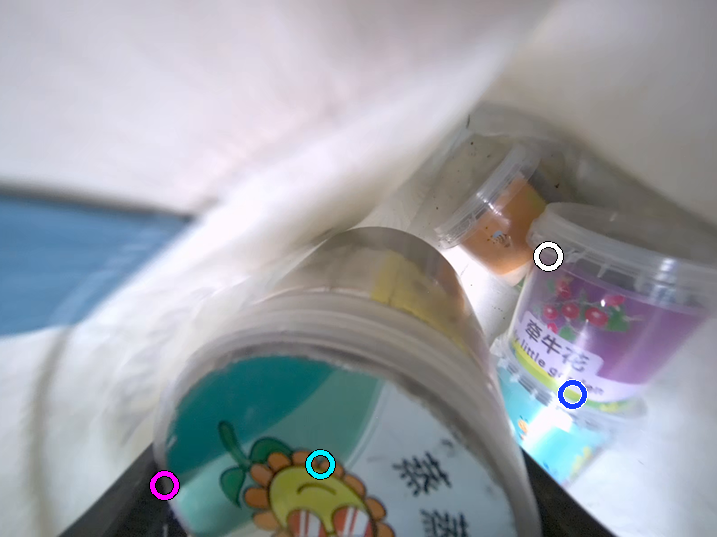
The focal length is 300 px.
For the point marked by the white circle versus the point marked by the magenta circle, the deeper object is the point marked by the white circle.
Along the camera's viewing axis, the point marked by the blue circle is 0.136 metres out.
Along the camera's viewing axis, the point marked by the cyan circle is 0.063 metres out.
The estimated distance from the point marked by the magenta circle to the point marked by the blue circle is 0.153 metres.
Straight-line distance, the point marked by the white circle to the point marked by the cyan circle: 0.127 metres.
